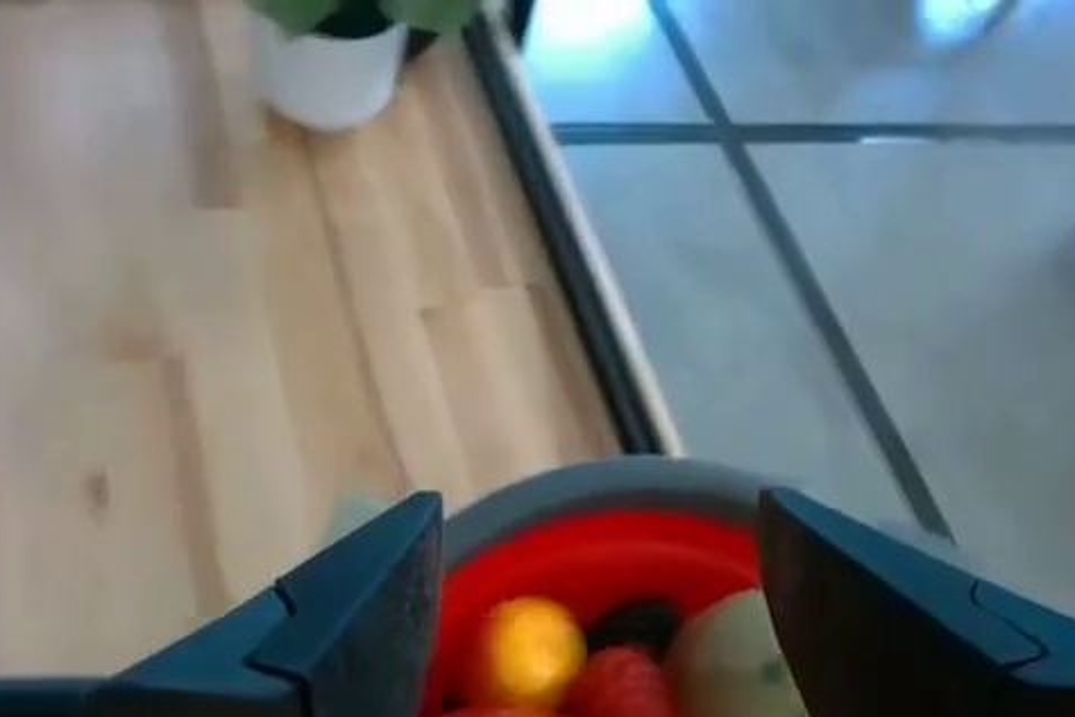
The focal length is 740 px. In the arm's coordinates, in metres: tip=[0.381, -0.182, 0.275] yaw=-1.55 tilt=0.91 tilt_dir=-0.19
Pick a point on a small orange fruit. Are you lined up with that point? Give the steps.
Small orange fruit: pixel (529, 656)
Spot straight below the gripper: (506, 643)
Offset right in the picture ≈ 0.005 m
Offset up in the picture ≈ -0.002 m
Picture right, in the arm's axes = (cos(yaw), sin(yaw)) = (cos(-1.55), sin(-1.55)) = (0.021, -1.000)
Picture up, in the arm's axes = (-sin(yaw), cos(yaw)) = (1.000, 0.021)
Move = offset right · picture right + offset up · picture up = 0.005 · (0.021, -1.000) + (-0.002) · (1.000, 0.021) = (-0.002, -0.005) m
Goal = tip + move = (0.381, -0.182) + (-0.002, -0.005) = (0.379, -0.187) m
Length of the move = √((-0.002)² + (-0.005)²) = 0.005 m
Lined up (within 0.02 m)? 0.005 < 0.02, so yes
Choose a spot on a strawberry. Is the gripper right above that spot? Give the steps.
Strawberry: pixel (620, 702)
Spot straight below the gripper: (506, 643)
Offset right in the picture ≈ 0.029 m
Offset up in the picture ≈ -0.012 m
Picture right, in the arm's axes = (cos(yaw), sin(yaw)) = (cos(-1.55), sin(-1.55)) = (0.021, -1.000)
Picture up, in the arm's axes = (-sin(yaw), cos(yaw)) = (1.000, 0.021)
Move = offset right · picture right + offset up · picture up = 0.029 · (0.021, -1.000) + (-0.012) · (1.000, 0.021) = (-0.011, -0.029) m
Goal = tip + move = (0.381, -0.182) + (-0.011, -0.029) = (0.370, -0.211) m
Length of the move = √((-0.011)² + (-0.029)²) = 0.031 m
Lined up (within 0.02 m)? 0.031 ≥ 0.02, so no
